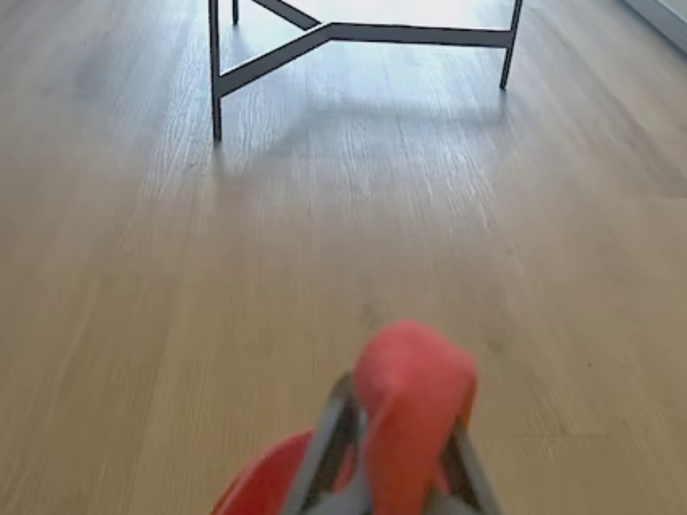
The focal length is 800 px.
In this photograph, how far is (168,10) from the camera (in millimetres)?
2103

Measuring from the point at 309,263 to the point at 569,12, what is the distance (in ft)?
5.110

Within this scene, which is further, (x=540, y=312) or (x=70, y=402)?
(x=540, y=312)

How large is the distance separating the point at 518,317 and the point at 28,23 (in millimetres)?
1494

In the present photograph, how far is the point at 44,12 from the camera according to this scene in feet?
6.730

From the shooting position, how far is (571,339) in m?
1.042

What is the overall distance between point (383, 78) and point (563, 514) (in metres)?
1.223

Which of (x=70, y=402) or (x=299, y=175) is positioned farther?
(x=299, y=175)

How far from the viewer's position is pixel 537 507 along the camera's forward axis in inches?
31.58

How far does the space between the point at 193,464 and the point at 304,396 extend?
15.5 cm

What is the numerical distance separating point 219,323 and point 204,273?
11.4 centimetres

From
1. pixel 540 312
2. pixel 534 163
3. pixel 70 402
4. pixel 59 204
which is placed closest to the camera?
pixel 70 402

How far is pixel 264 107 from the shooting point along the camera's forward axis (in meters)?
1.635

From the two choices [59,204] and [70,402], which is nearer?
[70,402]

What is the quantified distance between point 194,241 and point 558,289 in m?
0.548

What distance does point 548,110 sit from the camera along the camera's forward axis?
1.695 meters

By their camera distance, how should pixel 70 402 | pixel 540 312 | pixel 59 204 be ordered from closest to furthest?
1. pixel 70 402
2. pixel 540 312
3. pixel 59 204

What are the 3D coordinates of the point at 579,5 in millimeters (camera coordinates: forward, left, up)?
(2400, -721, 776)

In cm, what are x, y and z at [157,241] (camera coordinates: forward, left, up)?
(121.0, 27.8, 2.4)

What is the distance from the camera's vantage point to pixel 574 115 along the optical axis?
168.8 centimetres

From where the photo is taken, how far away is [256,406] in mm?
925

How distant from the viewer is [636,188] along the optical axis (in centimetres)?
141.5

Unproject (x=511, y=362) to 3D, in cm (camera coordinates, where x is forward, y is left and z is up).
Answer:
(99.9, -21.5, -13.5)
